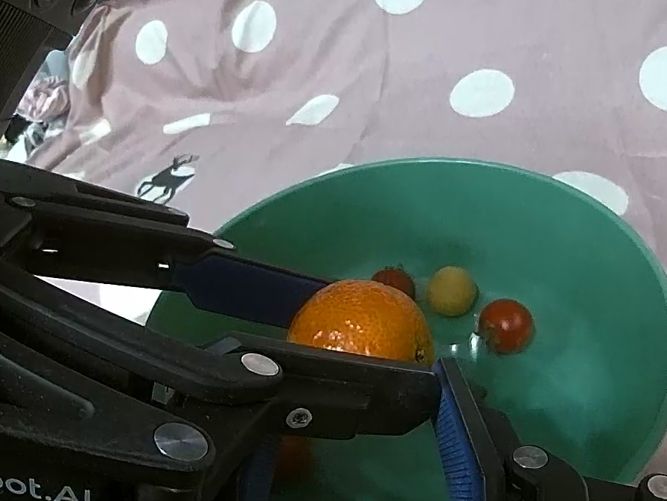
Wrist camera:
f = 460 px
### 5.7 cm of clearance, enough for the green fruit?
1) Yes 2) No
1

